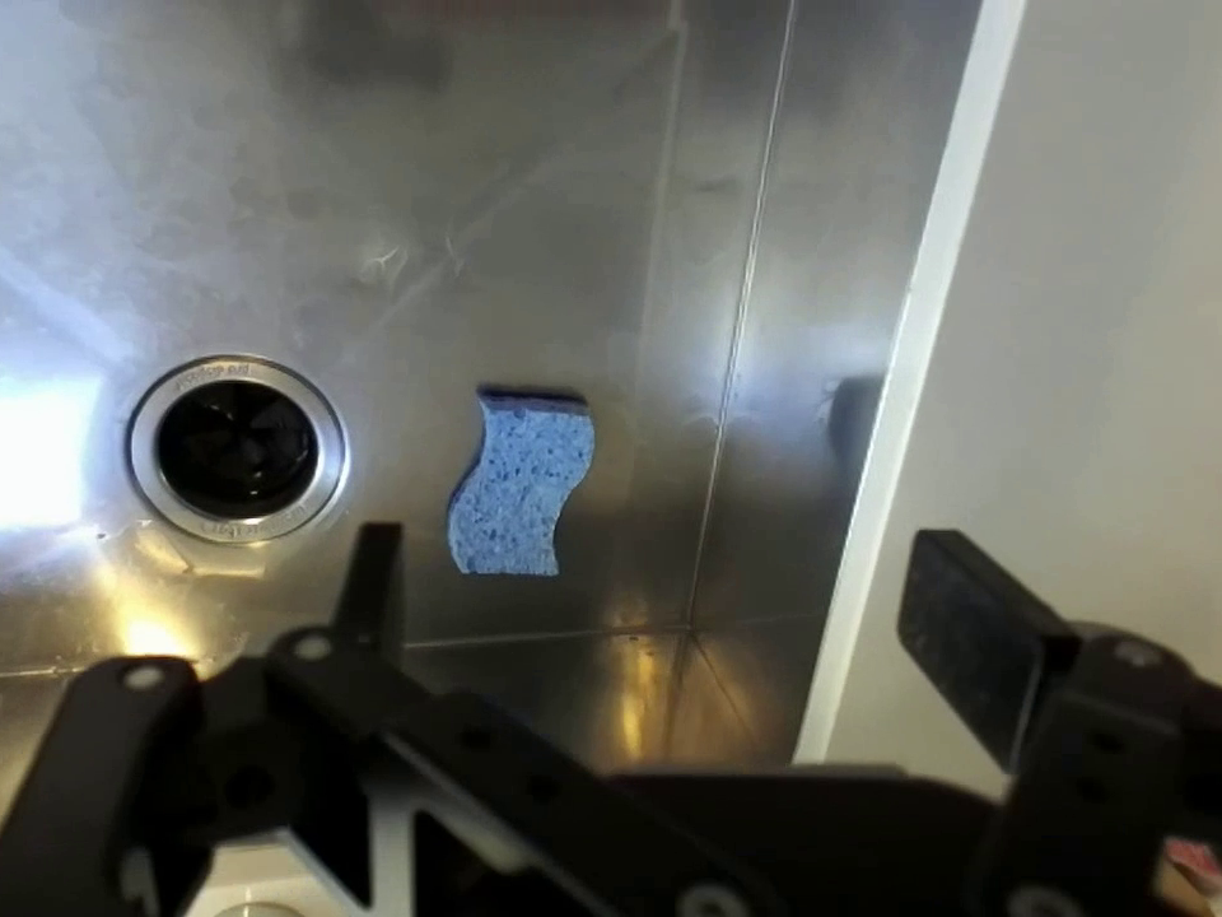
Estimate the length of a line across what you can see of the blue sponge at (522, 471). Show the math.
Physical span ≈ 11.6 cm
Opposite edges: (497, 575), (543, 391)
Apparent span = √((543 − 497)² + (575 − 391)²) = 190 px
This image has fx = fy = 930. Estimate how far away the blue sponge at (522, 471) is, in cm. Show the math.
Depth = focal length × physical span / apparent span = 930 × 11.6 / 190 = 56.8 cm
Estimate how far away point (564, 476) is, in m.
0.53
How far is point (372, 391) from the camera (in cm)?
51.3
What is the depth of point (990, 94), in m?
0.32
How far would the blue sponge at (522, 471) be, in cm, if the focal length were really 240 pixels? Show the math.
Depth = focal length × physical span / apparent span = 240 × 11.6 / 190 = 14.7 cm
